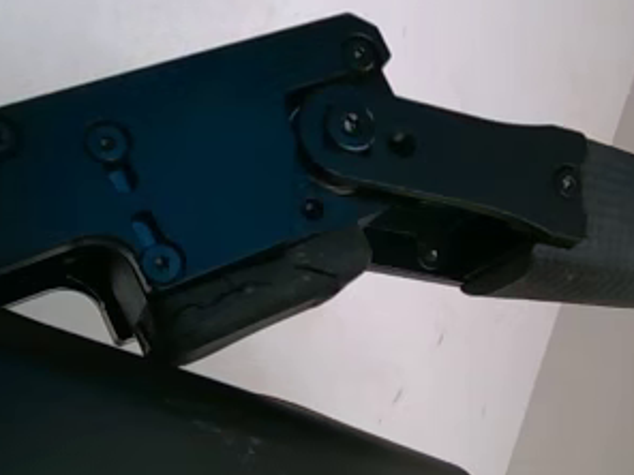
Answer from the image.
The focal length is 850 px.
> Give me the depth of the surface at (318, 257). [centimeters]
9.0 cm
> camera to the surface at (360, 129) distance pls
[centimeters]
9.1 cm
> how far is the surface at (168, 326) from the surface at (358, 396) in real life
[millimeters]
357 mm
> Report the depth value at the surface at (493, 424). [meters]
0.617 m
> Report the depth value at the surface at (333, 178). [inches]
3.5 in
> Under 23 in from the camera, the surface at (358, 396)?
Yep
